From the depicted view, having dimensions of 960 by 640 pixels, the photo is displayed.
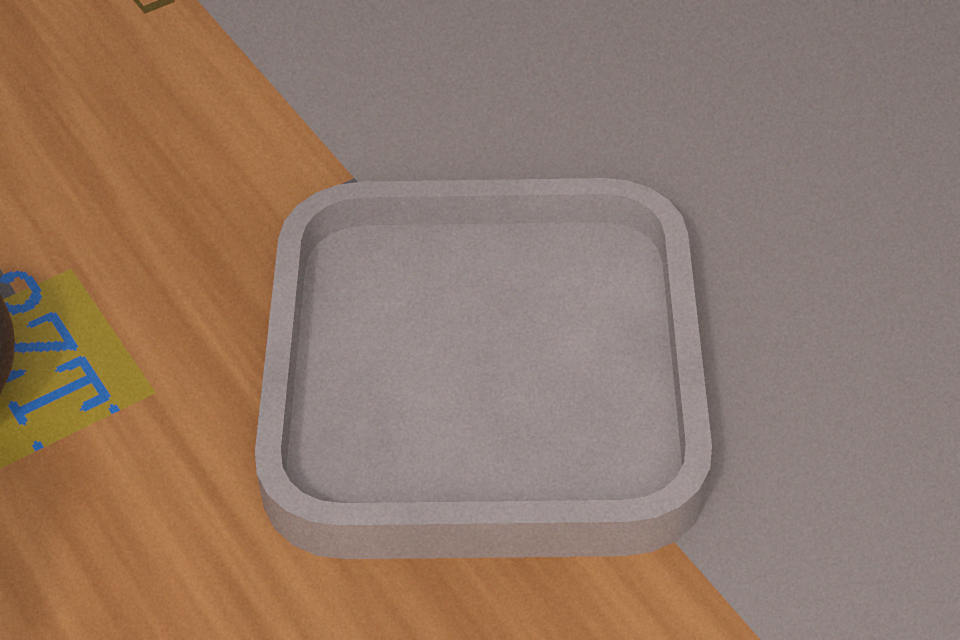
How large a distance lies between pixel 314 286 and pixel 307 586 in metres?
0.082

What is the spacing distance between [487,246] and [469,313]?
22 millimetres

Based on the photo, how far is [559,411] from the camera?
1.231 feet

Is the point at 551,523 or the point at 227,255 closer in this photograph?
the point at 551,523

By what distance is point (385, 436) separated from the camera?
372mm

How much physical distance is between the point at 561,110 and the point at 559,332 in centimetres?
8.1

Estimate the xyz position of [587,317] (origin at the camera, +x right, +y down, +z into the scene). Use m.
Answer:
(0.025, -0.001, 0.393)

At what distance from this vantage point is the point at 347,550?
35.2 centimetres

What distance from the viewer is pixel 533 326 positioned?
39.2 centimetres

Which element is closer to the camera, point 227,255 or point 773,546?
point 773,546

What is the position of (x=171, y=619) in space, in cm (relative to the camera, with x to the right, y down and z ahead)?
(-6.3, 6.2, 34.5)

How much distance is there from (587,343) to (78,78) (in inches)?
6.59

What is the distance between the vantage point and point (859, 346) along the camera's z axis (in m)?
0.390

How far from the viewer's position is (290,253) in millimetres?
396

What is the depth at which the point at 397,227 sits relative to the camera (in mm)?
414

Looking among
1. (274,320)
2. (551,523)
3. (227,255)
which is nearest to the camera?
(551,523)

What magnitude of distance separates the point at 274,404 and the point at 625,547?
0.082 m

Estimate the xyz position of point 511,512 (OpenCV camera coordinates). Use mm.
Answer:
(6, 40, 346)

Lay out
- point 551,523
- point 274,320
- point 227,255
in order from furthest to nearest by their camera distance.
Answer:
point 227,255 → point 274,320 → point 551,523

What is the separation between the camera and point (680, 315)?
1.248 feet

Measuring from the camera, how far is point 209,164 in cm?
43.5
